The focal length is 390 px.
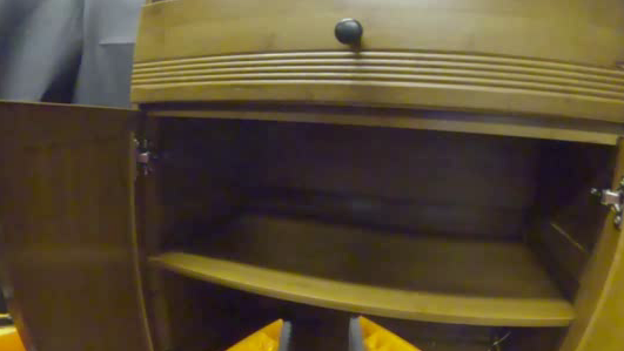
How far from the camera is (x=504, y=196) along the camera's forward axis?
2.008 feet

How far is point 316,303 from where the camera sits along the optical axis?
38.4 centimetres

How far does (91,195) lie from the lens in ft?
1.136

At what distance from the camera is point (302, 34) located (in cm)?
33.6

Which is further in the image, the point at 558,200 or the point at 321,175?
the point at 321,175

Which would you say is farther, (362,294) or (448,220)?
(448,220)

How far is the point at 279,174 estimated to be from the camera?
0.741m

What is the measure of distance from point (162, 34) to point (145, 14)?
0.170 ft

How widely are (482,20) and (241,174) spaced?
0.511 meters

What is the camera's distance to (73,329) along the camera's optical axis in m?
0.317

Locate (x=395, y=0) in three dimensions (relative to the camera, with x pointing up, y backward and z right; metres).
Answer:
(0.183, -0.309, 0.077)

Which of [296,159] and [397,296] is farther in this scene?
[296,159]

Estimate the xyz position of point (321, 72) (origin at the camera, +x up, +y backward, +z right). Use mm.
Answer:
(106, -331, 8)

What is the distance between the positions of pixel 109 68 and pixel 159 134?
40.3 cm

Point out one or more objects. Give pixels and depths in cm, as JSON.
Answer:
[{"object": "shoe cabinet", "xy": [386, 65], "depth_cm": 31.3}, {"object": "wooden shelf", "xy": [374, 288], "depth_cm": 41.1}]

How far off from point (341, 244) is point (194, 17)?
40.9 centimetres

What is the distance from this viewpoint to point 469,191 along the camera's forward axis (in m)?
0.633

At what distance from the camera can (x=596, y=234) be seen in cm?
30.2
